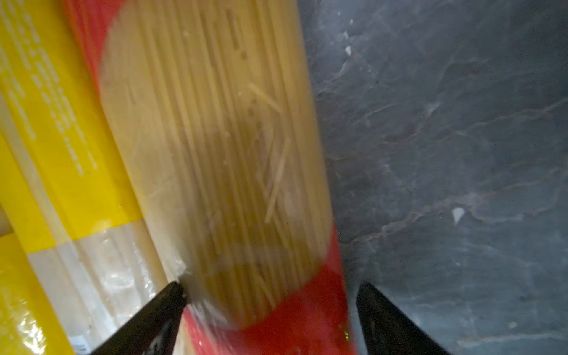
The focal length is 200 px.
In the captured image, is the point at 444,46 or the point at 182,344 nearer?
the point at 444,46

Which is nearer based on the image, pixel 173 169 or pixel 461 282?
pixel 173 169

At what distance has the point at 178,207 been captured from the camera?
0.249ft

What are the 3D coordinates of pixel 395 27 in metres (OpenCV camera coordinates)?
(0.047, -0.053, 0.076)

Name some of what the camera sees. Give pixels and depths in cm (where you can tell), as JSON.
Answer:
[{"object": "red-and-clear spaghetti bag", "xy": [215, 154]}, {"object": "dark marbled table", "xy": [445, 154], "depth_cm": 8.3}]

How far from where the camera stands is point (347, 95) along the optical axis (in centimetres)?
8.4

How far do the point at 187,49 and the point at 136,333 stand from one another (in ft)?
0.284

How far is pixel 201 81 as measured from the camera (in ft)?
0.214

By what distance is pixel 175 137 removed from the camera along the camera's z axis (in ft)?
0.231

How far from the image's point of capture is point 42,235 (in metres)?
0.097

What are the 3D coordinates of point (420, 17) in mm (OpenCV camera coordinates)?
(55, -55, 74)

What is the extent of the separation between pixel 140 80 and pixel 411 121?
4.09 inches

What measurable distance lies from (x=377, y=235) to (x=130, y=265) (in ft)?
0.397

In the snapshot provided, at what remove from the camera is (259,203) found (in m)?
0.073

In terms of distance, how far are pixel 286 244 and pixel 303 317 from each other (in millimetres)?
32

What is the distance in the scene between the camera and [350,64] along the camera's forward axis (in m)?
0.081

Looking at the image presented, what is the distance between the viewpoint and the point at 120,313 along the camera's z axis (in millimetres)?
101
